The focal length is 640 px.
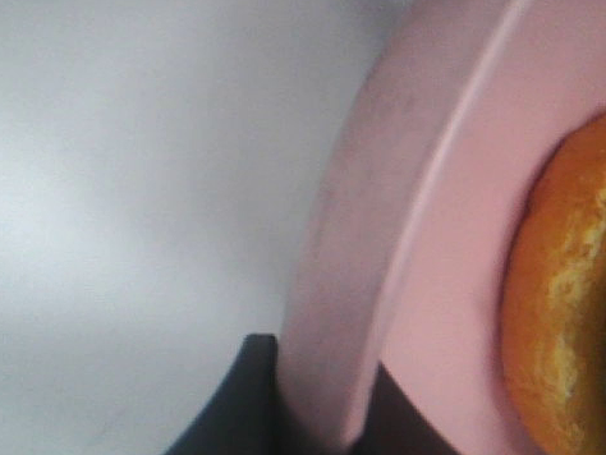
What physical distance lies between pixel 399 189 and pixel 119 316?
169 millimetres

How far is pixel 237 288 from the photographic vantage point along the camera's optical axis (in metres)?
0.247

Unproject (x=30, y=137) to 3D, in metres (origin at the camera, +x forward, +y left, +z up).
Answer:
(0.194, 0.083, 0.027)

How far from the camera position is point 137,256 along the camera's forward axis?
22.2cm

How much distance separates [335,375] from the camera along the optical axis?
0.268ft

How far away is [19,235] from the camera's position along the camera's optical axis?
200 millimetres

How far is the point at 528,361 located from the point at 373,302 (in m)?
0.079

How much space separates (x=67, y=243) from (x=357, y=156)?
149 millimetres

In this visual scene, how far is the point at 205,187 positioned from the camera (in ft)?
0.753

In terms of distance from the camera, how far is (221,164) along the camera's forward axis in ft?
0.757

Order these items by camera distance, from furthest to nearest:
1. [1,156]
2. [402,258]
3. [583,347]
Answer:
[1,156]
[583,347]
[402,258]

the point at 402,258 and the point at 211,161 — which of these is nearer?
the point at 402,258

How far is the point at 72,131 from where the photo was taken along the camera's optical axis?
7.89 inches

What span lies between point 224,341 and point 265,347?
14.3 cm

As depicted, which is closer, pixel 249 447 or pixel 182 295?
pixel 249 447

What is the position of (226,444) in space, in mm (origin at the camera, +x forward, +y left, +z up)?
(81, 10, -27)

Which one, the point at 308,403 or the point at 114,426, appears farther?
the point at 114,426

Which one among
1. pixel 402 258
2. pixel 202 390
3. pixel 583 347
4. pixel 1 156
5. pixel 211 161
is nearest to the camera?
pixel 402 258

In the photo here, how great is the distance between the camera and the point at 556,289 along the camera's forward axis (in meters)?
0.136

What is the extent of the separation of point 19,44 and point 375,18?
0.131 meters

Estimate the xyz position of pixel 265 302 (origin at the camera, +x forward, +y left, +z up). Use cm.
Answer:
(25.6, 1.5, -3.0)

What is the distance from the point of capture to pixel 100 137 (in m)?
0.205

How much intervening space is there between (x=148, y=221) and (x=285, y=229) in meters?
0.056
